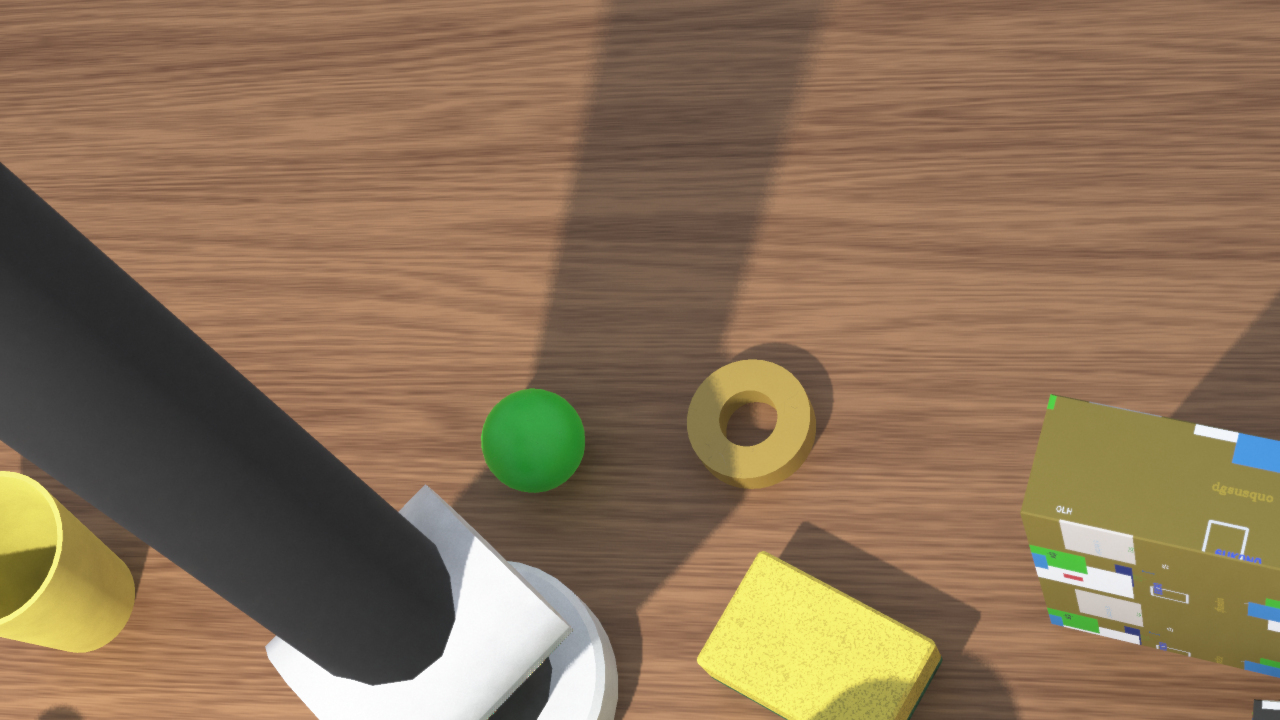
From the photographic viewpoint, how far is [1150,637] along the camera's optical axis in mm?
1053

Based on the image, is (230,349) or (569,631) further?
(230,349)

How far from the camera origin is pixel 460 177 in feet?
4.16

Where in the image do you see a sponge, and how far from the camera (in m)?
(816, 650), 1.078 m

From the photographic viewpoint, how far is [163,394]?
31.04 inches

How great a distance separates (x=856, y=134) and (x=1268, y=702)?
0.40 metres

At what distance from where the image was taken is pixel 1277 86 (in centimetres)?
116.3

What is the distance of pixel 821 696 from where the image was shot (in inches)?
42.09

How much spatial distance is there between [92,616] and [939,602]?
0.46 metres

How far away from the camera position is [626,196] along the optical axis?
48.70 inches

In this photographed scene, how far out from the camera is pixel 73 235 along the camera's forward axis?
29.68 inches

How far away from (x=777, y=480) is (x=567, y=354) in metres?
0.15

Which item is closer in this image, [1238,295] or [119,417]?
[119,417]

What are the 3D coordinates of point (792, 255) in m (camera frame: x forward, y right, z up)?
(1.198, 0.086, 0.059)

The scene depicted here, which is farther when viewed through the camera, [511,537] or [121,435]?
[511,537]

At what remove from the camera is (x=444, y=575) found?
3.213 ft

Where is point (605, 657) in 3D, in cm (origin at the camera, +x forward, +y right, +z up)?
(111.3, -1.8, -15.5)

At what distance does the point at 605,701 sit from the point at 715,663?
0.208ft
